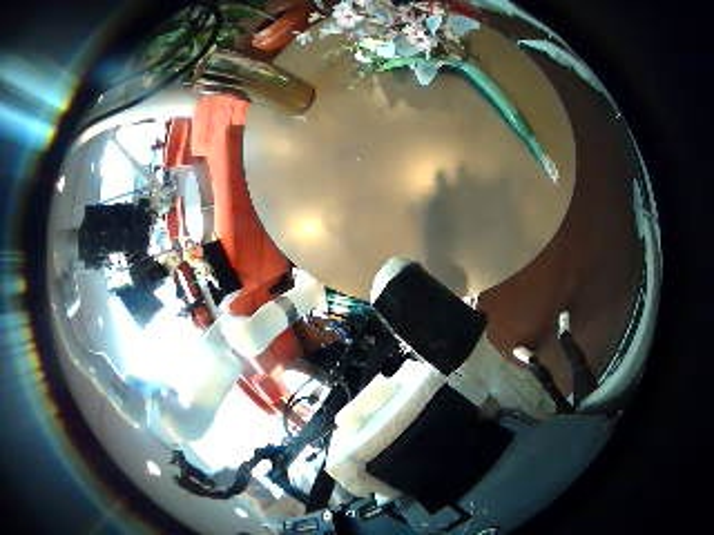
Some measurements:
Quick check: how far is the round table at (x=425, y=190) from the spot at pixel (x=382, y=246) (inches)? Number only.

5.5

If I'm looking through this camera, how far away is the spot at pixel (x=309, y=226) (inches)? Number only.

16.6

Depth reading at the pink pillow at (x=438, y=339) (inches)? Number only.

Not visible

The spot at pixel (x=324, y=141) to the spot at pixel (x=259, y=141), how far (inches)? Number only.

10.1

